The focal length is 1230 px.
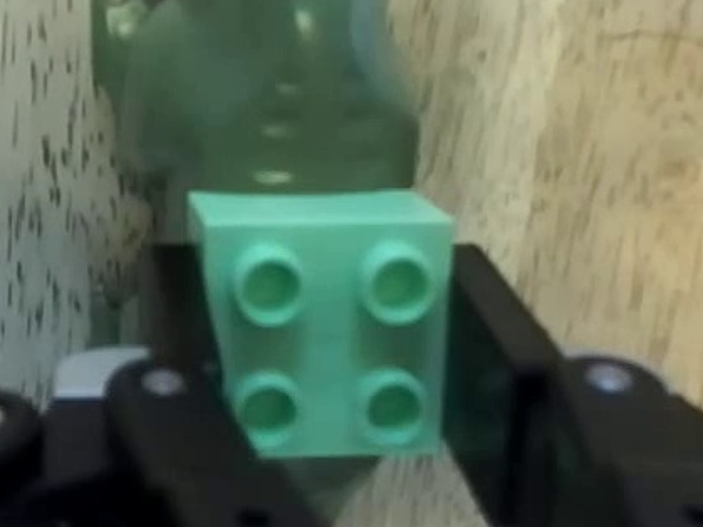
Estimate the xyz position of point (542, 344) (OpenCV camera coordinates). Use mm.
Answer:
(20, 9, 144)

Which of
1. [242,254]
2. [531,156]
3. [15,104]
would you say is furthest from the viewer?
[531,156]

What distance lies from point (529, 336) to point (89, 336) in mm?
104

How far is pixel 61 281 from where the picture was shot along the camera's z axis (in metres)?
0.221

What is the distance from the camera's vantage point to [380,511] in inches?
10.23

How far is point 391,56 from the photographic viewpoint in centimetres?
17.8

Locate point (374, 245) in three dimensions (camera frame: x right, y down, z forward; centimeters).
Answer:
(0.3, -0.2, 15.9)

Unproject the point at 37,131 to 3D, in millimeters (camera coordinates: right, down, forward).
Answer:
(-55, -23, 210)

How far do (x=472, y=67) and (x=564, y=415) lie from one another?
0.392ft

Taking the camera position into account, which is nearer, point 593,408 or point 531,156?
point 593,408

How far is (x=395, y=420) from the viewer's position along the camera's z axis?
0.165 m

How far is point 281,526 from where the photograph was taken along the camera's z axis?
0.098m

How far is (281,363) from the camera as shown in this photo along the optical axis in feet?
0.520

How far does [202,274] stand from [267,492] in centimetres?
5.7

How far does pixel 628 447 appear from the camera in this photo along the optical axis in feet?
0.392

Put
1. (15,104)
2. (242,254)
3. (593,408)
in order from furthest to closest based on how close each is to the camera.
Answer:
(15,104)
(242,254)
(593,408)

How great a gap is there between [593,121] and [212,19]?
0.099 metres

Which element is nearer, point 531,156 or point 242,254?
point 242,254

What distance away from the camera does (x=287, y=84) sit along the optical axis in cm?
16.8

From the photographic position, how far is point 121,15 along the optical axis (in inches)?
8.03

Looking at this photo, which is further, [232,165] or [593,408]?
[232,165]

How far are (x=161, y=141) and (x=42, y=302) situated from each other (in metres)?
0.053

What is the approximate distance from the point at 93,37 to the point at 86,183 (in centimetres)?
2.6
